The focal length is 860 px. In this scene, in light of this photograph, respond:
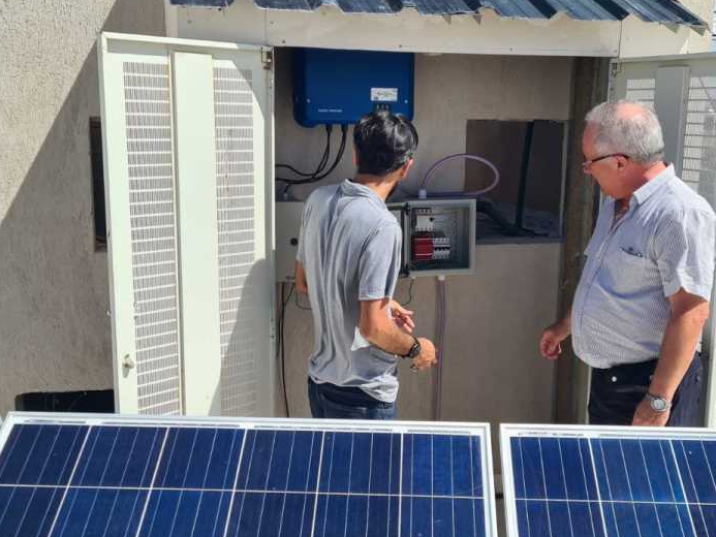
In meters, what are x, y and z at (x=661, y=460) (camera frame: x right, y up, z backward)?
(0.72, -0.45, -2.00)

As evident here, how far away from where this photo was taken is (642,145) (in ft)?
10.1

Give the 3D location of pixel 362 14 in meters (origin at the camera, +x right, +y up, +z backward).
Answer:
(0.02, 1.11, -3.82)

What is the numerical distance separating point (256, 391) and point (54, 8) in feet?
7.22

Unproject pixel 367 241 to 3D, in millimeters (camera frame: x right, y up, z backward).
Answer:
(34, 96, -3057)

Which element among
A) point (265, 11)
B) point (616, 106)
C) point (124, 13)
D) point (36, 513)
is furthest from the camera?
point (124, 13)

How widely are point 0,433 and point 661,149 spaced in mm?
2362

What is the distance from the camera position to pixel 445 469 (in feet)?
6.52

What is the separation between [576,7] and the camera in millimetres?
4025

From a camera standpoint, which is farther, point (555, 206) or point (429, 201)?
point (555, 206)

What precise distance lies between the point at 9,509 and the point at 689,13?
376cm

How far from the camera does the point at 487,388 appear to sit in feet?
17.3

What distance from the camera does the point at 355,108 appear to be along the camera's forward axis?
4.44 metres

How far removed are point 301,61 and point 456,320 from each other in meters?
1.79

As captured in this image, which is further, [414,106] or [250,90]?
[414,106]

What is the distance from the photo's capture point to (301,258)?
11.4ft

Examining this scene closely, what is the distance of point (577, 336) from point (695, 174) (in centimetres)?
106

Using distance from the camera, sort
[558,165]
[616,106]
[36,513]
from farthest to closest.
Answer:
1. [558,165]
2. [616,106]
3. [36,513]

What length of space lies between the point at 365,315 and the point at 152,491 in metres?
1.27

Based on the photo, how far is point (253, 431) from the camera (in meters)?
2.09

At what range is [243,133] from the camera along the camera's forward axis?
3677 mm

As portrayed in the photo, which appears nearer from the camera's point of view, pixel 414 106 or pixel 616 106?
pixel 616 106

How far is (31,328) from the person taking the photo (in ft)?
15.1
